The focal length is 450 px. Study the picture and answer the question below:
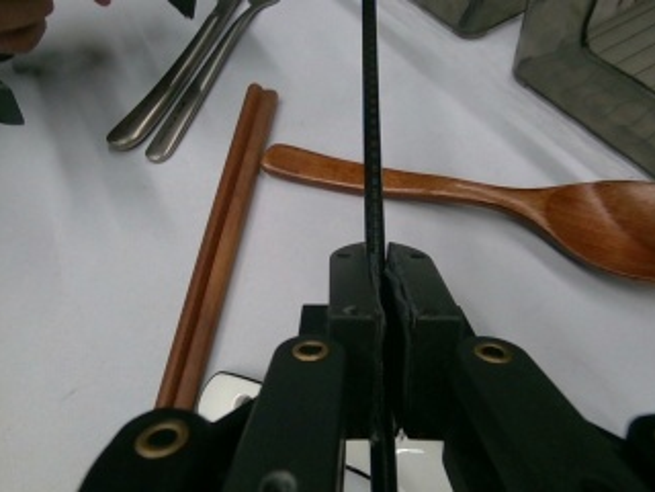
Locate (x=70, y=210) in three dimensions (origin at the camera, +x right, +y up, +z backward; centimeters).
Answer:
(-12.1, 1.7, -21.0)

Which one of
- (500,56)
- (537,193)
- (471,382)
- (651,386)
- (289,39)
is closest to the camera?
(471,382)

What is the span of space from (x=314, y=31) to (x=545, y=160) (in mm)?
152

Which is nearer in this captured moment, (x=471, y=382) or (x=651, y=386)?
(x=471, y=382)

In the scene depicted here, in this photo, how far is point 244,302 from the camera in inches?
6.65

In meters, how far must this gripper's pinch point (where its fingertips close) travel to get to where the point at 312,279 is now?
0.060

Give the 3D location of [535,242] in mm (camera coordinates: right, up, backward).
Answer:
(77, 1, -163)

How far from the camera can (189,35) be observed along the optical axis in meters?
0.273

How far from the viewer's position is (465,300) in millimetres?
156

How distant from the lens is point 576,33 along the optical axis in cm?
16.8

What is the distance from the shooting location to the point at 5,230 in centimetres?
20.9

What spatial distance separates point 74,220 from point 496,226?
18.5cm

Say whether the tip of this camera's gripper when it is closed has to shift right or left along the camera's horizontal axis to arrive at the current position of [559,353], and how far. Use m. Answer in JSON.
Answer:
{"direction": "right", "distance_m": 0.064}

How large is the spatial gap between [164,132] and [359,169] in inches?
4.15

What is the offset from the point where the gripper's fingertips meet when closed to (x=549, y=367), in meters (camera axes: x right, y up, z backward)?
(0.060, -0.032, -0.027)

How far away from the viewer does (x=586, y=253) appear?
0.150 m

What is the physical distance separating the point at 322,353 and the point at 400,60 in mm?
203

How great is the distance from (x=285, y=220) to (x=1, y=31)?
0.590 feet

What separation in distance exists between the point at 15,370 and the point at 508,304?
0.184m

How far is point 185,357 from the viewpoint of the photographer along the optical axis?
156 millimetres

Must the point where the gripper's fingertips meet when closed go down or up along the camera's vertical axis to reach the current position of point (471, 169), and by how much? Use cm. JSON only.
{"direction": "up", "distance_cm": 3.9}

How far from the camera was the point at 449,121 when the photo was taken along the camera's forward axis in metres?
0.203

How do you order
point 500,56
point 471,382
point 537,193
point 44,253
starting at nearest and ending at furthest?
point 471,382 → point 537,193 → point 44,253 → point 500,56

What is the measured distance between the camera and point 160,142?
0.724ft

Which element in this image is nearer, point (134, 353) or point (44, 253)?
point (134, 353)

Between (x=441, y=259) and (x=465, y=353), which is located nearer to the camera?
(x=465, y=353)

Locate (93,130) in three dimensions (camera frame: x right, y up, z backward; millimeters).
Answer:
(-125, 62, -238)
